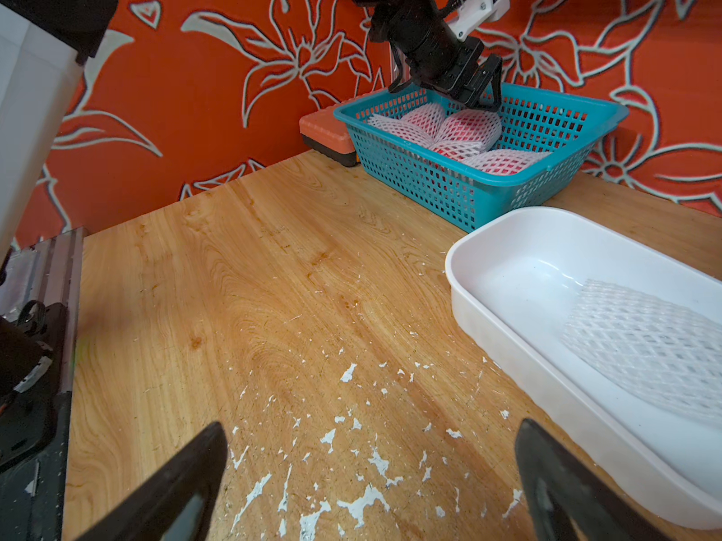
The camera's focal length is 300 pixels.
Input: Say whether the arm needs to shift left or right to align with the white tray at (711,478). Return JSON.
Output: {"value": "right"}
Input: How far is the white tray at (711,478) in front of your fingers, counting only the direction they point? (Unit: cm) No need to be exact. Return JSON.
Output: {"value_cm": 6}
